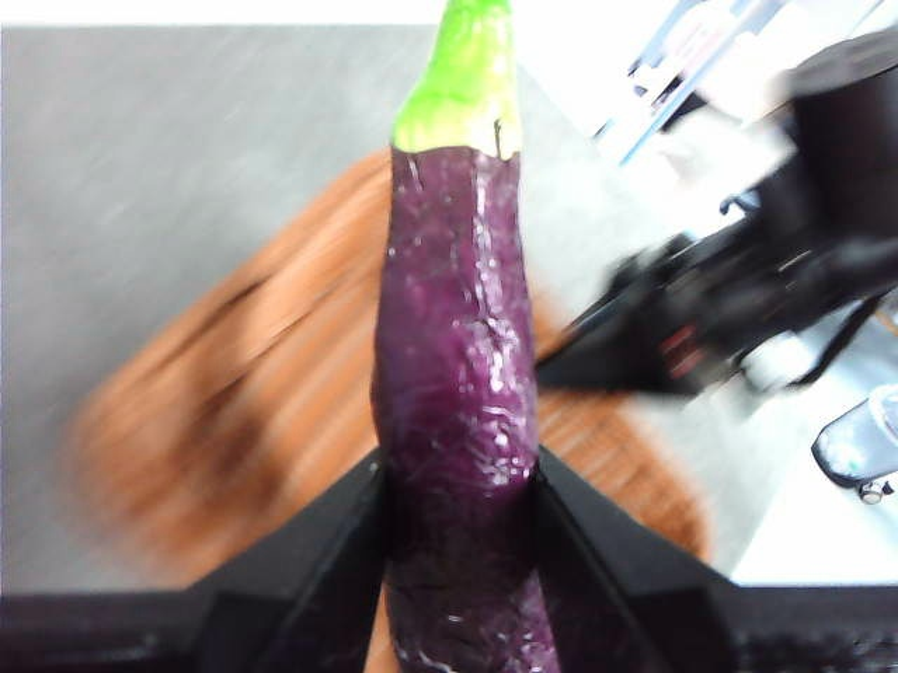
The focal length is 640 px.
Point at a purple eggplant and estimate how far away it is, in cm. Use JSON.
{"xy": [455, 380], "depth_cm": 10.6}
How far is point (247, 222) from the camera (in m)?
0.576
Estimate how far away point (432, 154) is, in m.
0.111
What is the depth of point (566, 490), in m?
0.107
